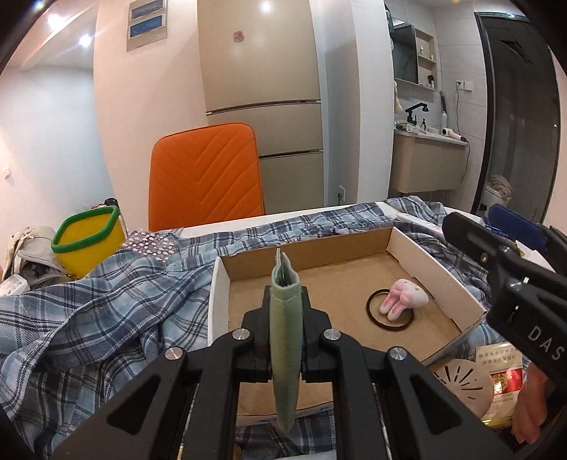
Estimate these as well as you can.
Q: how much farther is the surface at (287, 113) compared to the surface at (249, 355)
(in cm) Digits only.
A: 79.1
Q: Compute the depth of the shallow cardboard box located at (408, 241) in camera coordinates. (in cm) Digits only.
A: 25.1
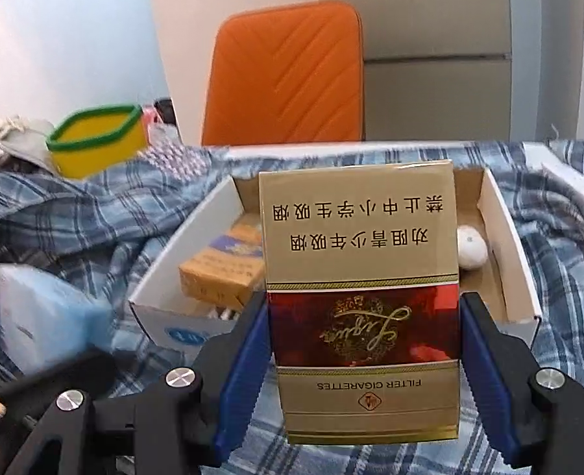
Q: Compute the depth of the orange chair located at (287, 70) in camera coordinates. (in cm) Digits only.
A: 67.2
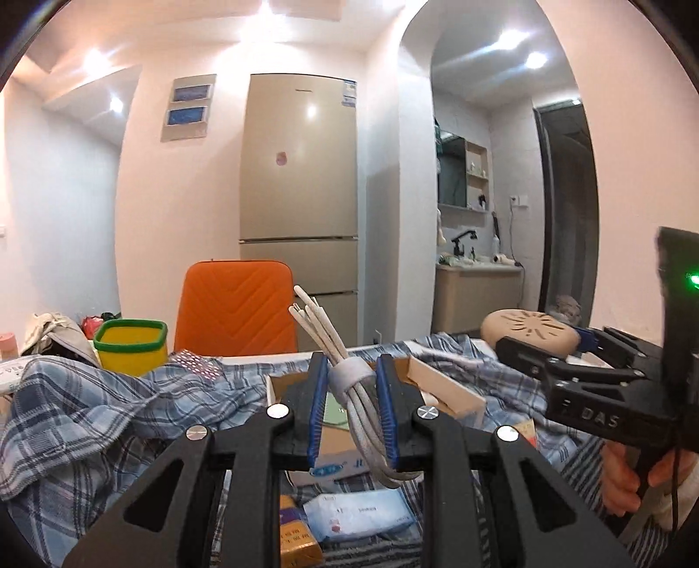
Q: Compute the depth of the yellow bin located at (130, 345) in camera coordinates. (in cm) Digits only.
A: 30.6
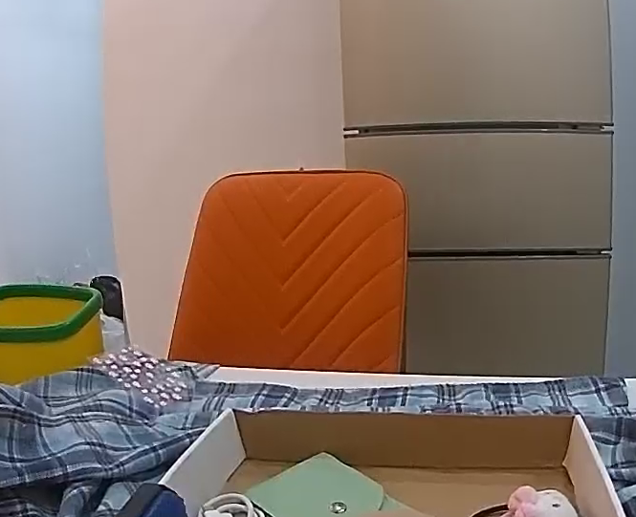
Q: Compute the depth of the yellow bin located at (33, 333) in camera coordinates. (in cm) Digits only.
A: 47.7
